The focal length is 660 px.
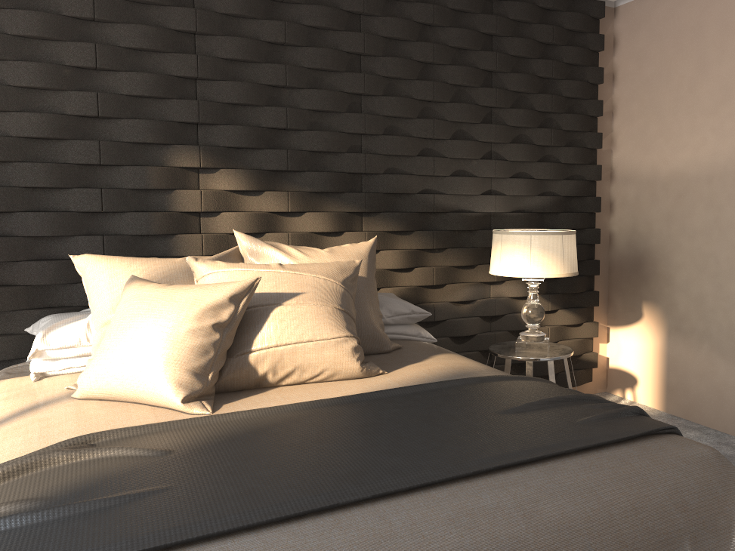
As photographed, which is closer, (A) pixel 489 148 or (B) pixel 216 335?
(B) pixel 216 335

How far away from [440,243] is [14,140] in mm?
1990

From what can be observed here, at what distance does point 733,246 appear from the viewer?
131 inches

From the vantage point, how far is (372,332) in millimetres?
2681

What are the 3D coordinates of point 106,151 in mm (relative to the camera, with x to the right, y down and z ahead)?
(-1089, -525, 2941)

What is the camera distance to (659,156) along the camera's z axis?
12.4 ft

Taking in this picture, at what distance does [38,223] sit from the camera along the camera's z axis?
2.87 metres

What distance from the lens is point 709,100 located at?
3.42 m

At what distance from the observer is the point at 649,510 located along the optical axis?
147cm

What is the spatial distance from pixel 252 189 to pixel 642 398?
2658 mm

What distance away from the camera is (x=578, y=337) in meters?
4.09

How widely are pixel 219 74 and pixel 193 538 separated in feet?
7.64

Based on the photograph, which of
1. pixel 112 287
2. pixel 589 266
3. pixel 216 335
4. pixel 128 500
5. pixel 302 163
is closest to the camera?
pixel 128 500

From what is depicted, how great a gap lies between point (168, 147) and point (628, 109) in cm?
271

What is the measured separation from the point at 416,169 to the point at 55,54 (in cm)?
170

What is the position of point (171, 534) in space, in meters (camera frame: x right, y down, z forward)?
(-0.36, 0.48, 1.28)

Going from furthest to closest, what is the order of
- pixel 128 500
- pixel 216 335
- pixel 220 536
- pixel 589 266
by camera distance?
1. pixel 589 266
2. pixel 216 335
3. pixel 128 500
4. pixel 220 536

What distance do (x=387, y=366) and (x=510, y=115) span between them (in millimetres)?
1913

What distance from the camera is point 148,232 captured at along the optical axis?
9.93ft

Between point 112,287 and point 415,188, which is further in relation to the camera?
point 415,188

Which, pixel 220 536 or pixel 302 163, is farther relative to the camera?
pixel 302 163

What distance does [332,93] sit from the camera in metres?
3.30

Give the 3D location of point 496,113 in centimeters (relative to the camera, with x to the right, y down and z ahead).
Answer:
(74, -93, 372)
